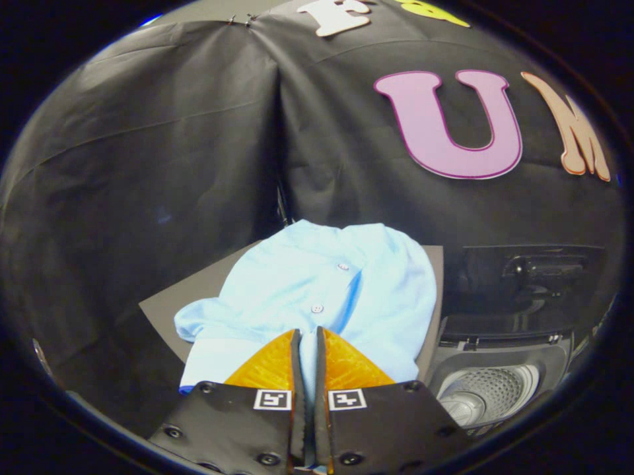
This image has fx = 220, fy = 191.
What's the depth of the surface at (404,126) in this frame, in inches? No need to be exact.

15 in

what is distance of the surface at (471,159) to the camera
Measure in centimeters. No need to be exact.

33 cm

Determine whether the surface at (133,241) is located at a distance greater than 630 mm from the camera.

no

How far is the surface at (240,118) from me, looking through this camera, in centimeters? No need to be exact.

40 cm

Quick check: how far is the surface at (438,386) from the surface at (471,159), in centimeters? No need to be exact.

49 cm

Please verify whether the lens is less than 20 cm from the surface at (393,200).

no

